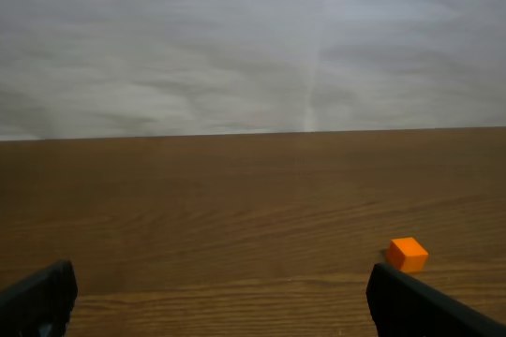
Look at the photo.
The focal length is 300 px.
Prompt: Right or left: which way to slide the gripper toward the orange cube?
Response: Right

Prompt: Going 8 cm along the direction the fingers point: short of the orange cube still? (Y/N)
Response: Y

